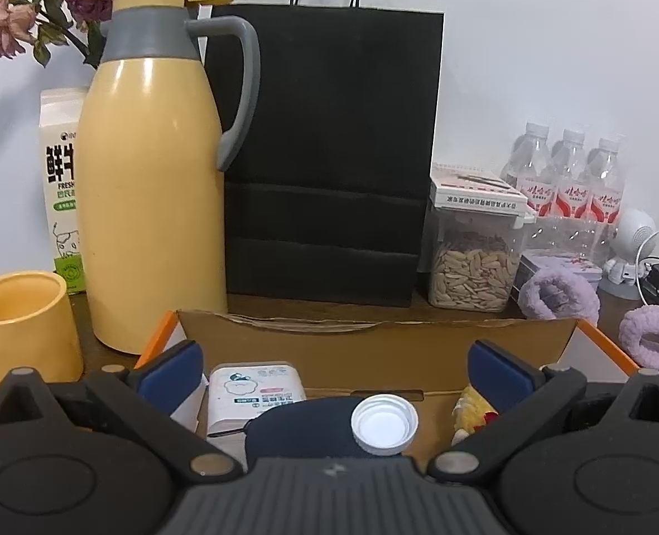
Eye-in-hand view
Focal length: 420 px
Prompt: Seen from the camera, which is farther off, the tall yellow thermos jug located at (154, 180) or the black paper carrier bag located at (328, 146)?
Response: The black paper carrier bag

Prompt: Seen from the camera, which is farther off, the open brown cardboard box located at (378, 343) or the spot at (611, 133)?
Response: The spot at (611, 133)

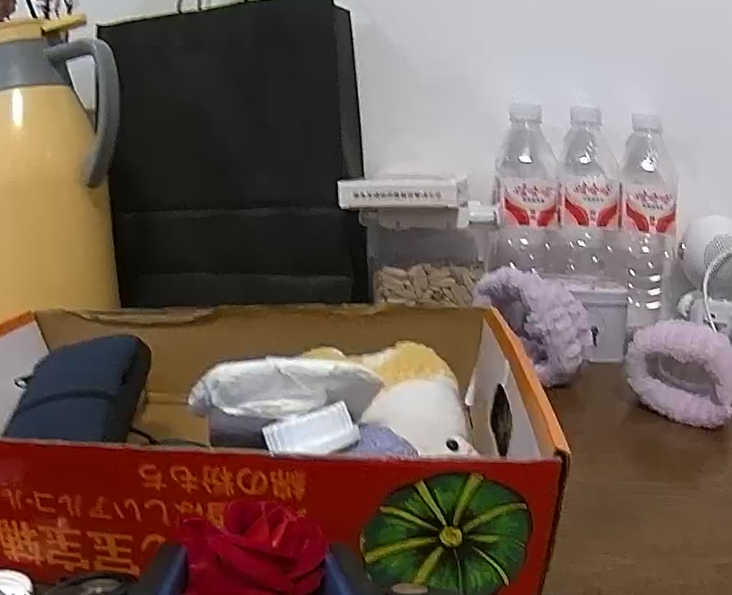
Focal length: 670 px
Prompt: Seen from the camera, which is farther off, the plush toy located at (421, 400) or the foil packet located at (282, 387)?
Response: The plush toy

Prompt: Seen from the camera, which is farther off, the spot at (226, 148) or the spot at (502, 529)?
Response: The spot at (226, 148)

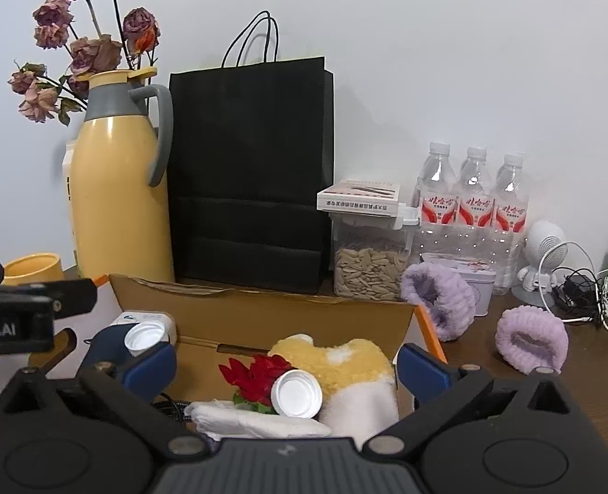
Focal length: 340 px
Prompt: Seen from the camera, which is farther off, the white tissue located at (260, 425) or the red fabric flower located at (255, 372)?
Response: The red fabric flower

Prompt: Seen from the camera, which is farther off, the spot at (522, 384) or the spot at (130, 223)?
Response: The spot at (130, 223)

